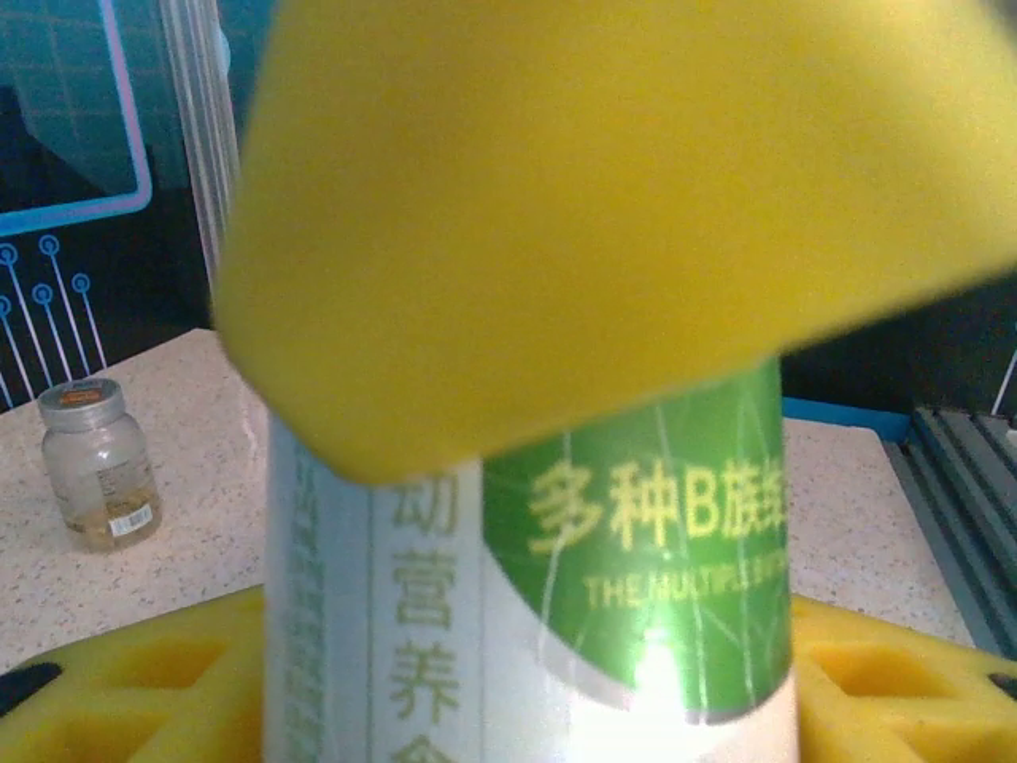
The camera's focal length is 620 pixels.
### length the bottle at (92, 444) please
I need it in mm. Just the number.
100

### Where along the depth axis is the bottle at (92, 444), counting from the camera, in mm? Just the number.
340

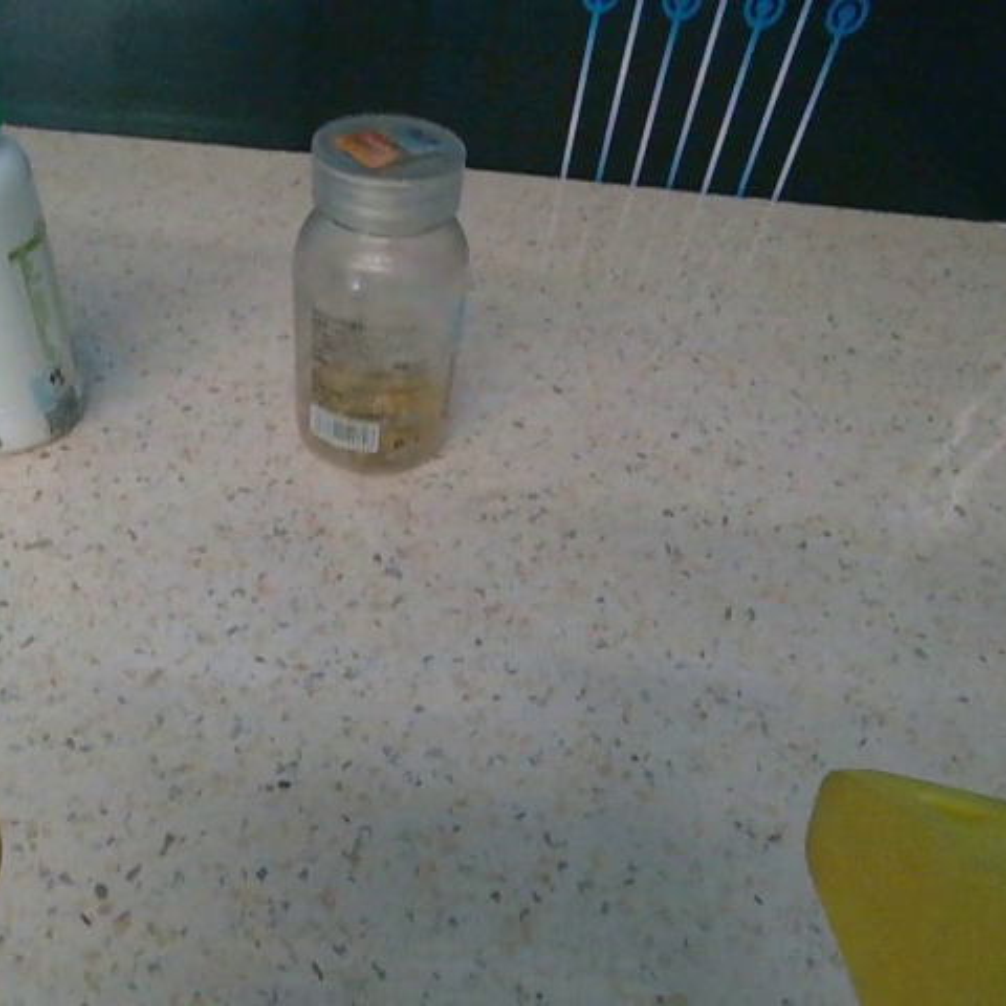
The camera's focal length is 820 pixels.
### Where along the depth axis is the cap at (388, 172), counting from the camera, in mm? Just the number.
200

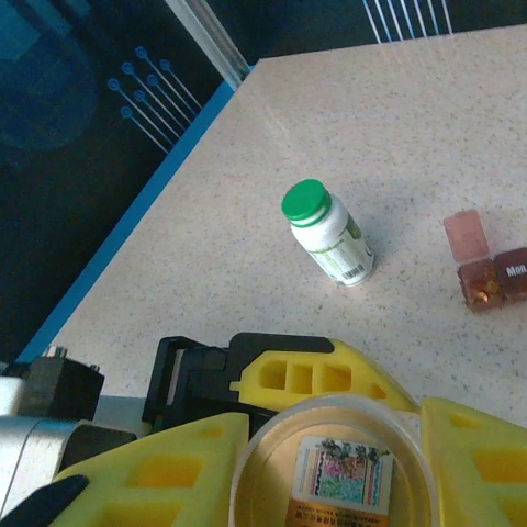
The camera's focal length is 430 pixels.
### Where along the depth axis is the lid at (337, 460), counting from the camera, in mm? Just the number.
82

